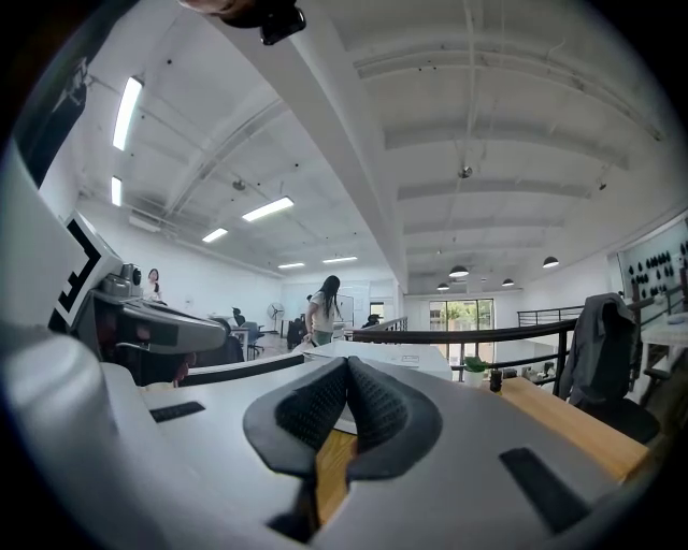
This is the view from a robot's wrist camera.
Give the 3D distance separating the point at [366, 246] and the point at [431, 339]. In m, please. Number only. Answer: 5.81
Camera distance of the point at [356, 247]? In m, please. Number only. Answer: 6.83
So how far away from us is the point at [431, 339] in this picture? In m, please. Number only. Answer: 1.10
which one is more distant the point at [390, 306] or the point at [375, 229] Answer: point at [390, 306]
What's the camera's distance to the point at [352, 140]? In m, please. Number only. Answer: 0.94
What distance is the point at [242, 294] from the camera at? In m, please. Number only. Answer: 6.25
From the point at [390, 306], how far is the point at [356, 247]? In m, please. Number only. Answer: 2.89
